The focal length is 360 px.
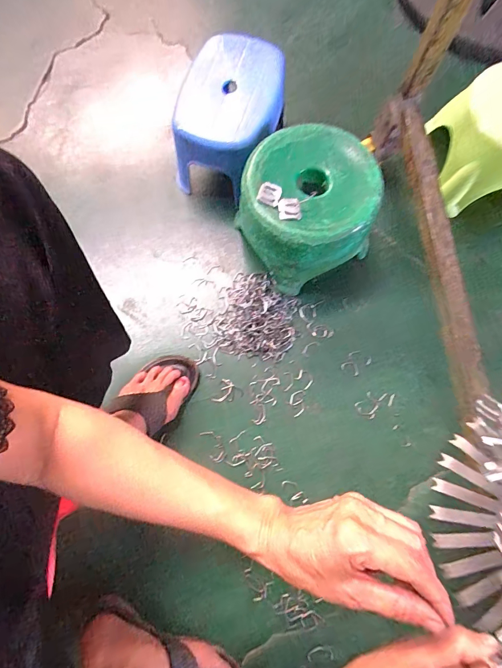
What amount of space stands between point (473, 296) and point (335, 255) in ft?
1.067

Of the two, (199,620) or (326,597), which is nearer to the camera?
(326,597)

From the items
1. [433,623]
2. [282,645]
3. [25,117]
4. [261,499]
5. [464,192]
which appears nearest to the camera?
[433,623]

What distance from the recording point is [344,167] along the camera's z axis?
21.44 inches

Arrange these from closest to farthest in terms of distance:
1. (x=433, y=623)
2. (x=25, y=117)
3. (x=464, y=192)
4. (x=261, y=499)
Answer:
(x=433, y=623)
(x=261, y=499)
(x=464, y=192)
(x=25, y=117)

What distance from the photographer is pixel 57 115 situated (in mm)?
767

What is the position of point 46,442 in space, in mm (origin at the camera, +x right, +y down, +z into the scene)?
(-157, 84, 274)

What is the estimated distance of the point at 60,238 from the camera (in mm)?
355

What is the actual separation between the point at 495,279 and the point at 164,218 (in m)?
0.657

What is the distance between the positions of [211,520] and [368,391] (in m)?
0.412

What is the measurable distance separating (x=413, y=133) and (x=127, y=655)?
2.727 ft

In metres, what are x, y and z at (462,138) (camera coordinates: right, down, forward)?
(0.370, -0.342, 0.617)

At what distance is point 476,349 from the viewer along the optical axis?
0.469 meters

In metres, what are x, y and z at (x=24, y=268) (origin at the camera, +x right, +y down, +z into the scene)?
(-0.204, -0.059, 0.323)

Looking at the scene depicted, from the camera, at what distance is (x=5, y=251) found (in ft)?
1.019

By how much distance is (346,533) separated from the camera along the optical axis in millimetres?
235

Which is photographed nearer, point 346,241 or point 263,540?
point 263,540

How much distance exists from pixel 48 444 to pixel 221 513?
14.4cm

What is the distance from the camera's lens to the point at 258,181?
0.543 meters

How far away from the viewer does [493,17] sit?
2.800 feet

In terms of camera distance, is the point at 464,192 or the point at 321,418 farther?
the point at 464,192

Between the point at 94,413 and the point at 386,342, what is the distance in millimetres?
498

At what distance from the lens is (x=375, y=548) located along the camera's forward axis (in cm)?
22.9
